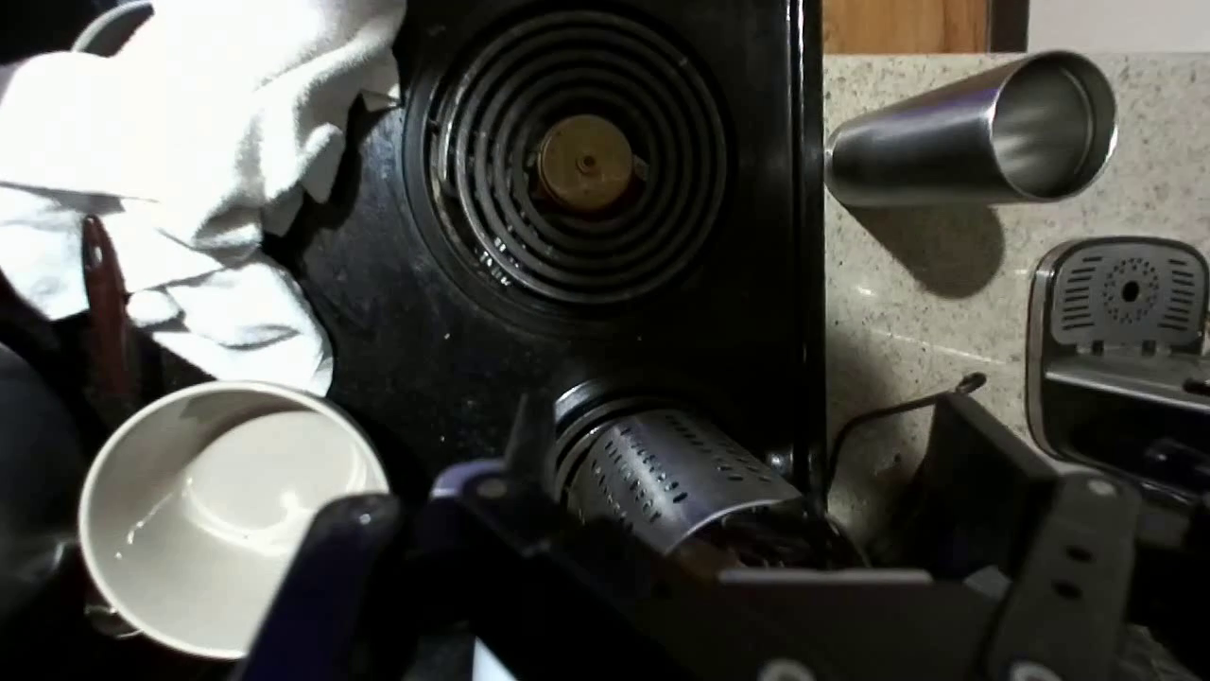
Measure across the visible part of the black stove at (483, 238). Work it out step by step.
Physical span ≈ 36.1 cm
Edge pixels: (283, 241), (821, 235)
Apparent span = √((821 − 283)² + (241 − 235)²) = 538 px
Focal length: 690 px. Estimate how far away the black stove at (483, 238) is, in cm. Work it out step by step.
Distance = focal length × physical span ÷ apparent span = 690 × 36.1 ÷ 538 = 46.3 cm
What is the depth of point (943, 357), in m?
0.594
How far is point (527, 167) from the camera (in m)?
0.452
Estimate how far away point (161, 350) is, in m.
0.425
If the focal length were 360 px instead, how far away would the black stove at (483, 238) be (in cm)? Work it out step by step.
Distance = focal length × physical span ÷ apparent span = 360 × 36.1 ÷ 538 = 24.2 cm
